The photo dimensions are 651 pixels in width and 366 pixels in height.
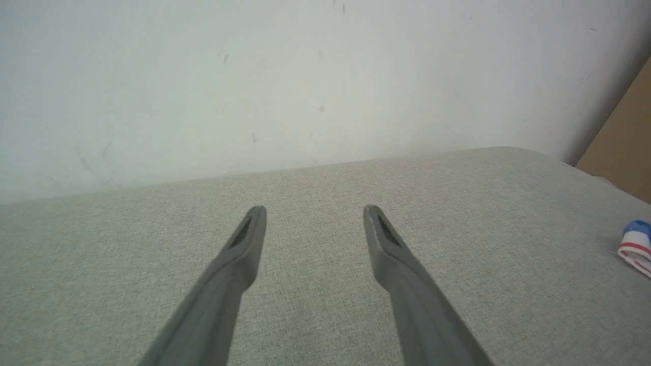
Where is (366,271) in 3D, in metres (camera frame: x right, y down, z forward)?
(0.034, 0.077, 0.200)

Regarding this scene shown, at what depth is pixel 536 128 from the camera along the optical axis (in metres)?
0.722

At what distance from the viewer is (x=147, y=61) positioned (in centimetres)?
35.0

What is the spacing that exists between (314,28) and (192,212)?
1.065 ft

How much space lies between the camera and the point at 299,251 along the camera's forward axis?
21.9cm

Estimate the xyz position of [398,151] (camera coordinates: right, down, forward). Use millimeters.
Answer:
(177, -57, 592)

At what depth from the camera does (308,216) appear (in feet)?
0.858

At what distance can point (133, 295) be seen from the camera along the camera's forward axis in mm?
177

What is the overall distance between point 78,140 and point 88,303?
336 millimetres

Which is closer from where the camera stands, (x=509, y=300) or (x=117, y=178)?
(x=509, y=300)

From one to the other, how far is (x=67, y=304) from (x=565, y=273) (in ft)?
1.271

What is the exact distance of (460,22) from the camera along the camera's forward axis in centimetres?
46.2

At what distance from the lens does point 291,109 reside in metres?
0.457

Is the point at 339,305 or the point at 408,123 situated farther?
the point at 408,123

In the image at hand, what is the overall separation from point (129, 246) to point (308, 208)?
0.169 m

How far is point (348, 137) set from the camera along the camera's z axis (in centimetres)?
52.9

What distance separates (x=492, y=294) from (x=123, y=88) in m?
0.508

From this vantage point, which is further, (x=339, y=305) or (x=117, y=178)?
(x=117, y=178)

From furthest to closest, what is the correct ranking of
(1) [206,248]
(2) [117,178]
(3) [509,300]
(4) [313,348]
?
(2) [117,178], (1) [206,248], (3) [509,300], (4) [313,348]

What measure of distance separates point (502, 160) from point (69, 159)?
69.4 cm

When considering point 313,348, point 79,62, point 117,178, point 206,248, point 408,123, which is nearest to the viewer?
point 313,348

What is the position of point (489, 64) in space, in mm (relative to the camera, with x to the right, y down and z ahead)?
(364, -247, 540)

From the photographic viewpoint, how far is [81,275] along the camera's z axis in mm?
189
